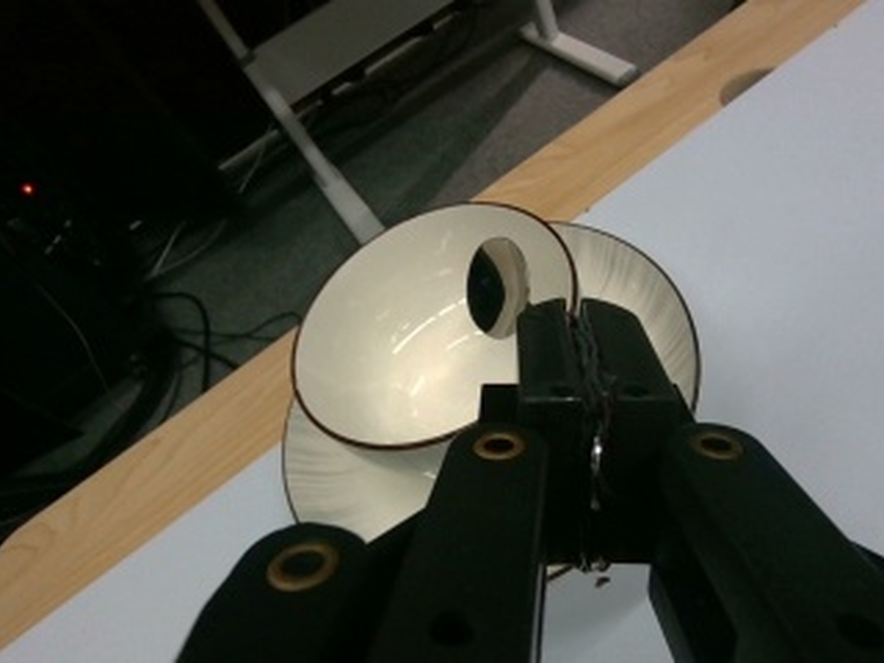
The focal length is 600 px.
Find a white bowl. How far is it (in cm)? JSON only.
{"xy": [396, 357], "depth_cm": 26.6}
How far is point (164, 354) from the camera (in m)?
1.442
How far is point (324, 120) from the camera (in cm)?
195.9
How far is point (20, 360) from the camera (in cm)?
112.3
